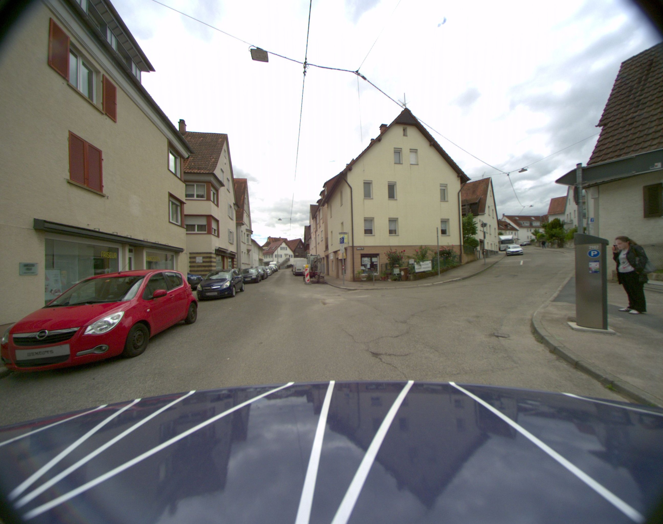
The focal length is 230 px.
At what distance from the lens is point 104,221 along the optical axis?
8.26 m

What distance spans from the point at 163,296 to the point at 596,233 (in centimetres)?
1521

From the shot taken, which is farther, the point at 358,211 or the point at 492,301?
the point at 358,211

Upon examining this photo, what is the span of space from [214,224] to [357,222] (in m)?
13.0

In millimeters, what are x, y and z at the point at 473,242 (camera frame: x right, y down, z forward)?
(17415, -2793, 28914)

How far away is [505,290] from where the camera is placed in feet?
32.8

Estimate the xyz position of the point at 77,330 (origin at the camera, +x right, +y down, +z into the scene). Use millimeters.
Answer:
(-3895, 1007, 3548)

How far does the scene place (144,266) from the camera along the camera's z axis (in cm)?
1049

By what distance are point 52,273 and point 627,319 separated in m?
14.8

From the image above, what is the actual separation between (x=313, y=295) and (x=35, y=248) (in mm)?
9143

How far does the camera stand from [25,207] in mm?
5751

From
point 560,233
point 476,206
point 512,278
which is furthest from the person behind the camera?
point 560,233

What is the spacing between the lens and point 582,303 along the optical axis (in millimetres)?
4221

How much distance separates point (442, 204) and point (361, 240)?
8.10 metres

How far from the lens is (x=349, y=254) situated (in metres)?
18.8

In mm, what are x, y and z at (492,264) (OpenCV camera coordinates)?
(14936, -13, 21729)

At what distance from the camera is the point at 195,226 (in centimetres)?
1979

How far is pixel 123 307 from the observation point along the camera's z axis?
4.35 metres

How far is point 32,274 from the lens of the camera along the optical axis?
19.2 ft

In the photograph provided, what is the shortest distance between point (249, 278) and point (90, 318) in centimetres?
1697

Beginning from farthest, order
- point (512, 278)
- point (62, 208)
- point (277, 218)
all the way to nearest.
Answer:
point (277, 218), point (512, 278), point (62, 208)

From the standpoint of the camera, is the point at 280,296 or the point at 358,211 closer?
the point at 280,296

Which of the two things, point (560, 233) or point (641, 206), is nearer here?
point (641, 206)
